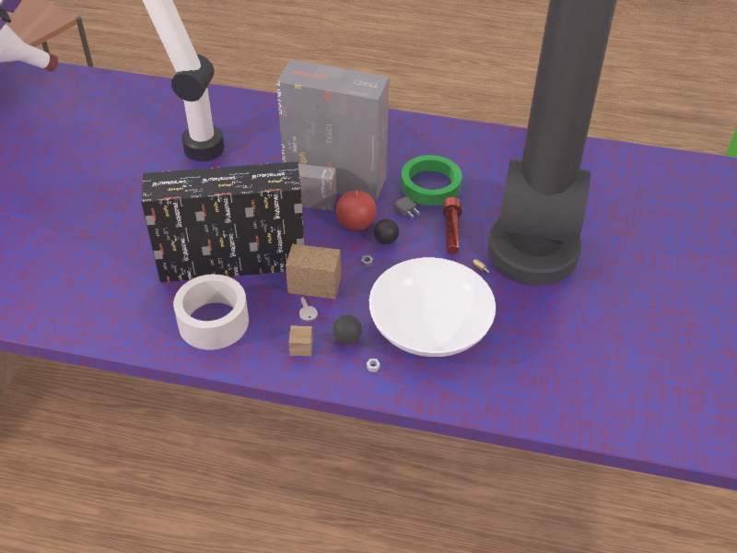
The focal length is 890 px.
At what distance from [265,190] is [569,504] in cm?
105.0

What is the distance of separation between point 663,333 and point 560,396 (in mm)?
200

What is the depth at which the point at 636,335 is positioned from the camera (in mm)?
1286

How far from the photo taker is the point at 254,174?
126.7cm

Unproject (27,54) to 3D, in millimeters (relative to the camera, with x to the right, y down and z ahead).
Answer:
(-588, -382, 1540)

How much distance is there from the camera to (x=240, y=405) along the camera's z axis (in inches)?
80.84

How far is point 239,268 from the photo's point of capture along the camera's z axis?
4.416ft

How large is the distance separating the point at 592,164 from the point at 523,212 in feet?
1.10

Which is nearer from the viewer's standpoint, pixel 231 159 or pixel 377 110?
pixel 377 110

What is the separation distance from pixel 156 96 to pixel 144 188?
480mm

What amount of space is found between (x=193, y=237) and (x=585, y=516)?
1074 millimetres

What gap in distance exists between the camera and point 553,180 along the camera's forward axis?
4.087 feet

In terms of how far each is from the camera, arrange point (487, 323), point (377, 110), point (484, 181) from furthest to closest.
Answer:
point (484, 181), point (377, 110), point (487, 323)

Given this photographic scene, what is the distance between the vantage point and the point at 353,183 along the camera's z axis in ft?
4.79

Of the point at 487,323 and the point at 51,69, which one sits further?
the point at 51,69

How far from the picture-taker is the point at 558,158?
4.017 feet

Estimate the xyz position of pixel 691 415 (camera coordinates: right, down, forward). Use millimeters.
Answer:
(431, 185, 1194)

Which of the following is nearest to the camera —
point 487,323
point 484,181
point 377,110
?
point 487,323

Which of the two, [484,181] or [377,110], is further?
[484,181]

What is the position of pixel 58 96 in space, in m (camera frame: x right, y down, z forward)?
(-0.577, -0.335, 1.664)

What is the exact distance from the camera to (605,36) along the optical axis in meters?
1.13

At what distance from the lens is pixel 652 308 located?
1322 millimetres

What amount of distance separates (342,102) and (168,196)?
0.30 metres
